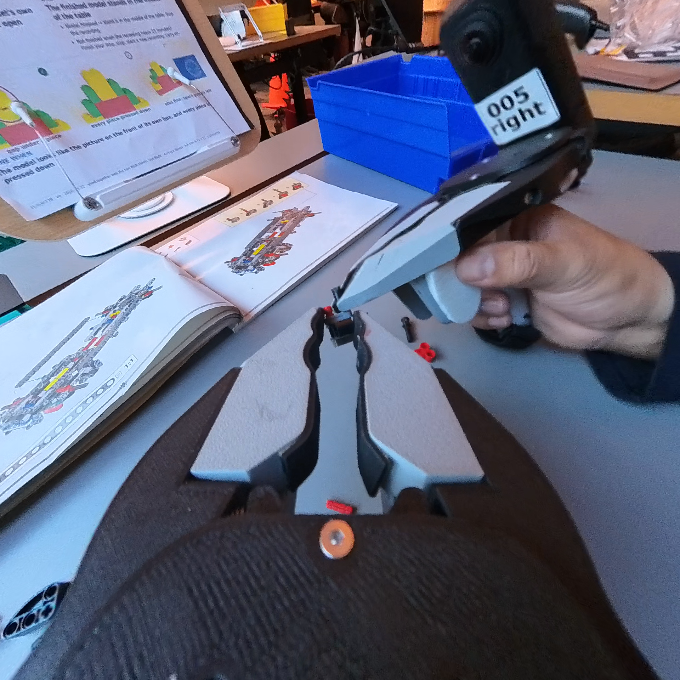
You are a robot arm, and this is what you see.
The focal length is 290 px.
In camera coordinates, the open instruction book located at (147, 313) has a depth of 25 centimetres.
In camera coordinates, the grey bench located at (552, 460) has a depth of 18 centimetres.
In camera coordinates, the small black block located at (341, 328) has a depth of 14 centimetres.
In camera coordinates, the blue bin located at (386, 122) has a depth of 38 centimetres.
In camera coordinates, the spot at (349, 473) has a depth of 18 centimetres.
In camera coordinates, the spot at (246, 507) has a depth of 6 centimetres.
